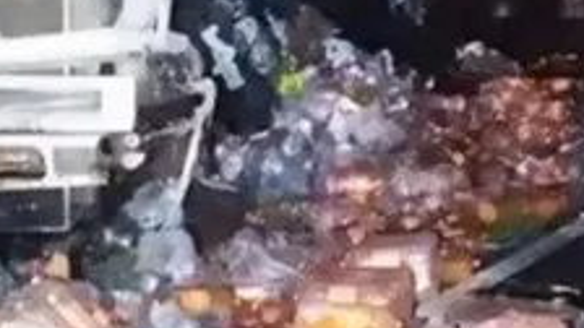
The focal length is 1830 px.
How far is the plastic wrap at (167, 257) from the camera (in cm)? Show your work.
Endpoints: (135, 257), (199, 257)
Physical size ~ 28.7 cm
Apparent size = 199 - 135 = 64 px
Distance = focal length * physical size / apparent size = 1830 * 28.7 / 64 = 820.6 cm
